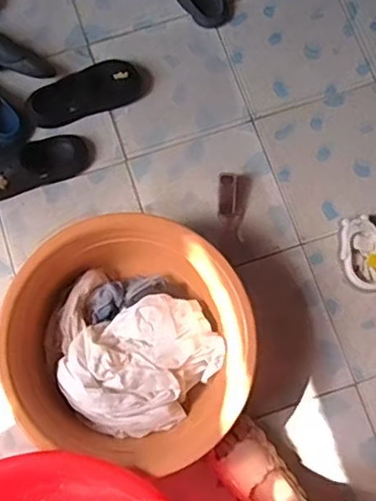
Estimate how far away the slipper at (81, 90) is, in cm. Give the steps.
Opposite edges: (27, 112), (148, 72)
True span parallel to the image plane: about 28.5 cm
Span in the image = sqrt((148 - 27)^2 + (112 - 72)^2) = 127 px
Focal length: about 600 px
Distance = focal length * true span / span in the image = 600 * 28.5 / 127 = 134.6 cm
